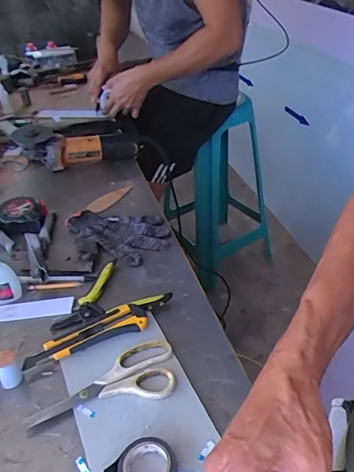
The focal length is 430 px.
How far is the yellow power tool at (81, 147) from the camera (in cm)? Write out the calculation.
Opposite edges: (10, 137), (137, 151)
Physical size across the line of sight ≈ 29.8 cm
Size in pixels = √((137 − 10)² + (151 − 137)²) = 128 px
Distance = focal length × physical size ÷ size in pixels = 430 × 29.8 ÷ 128 = 100.1 cm
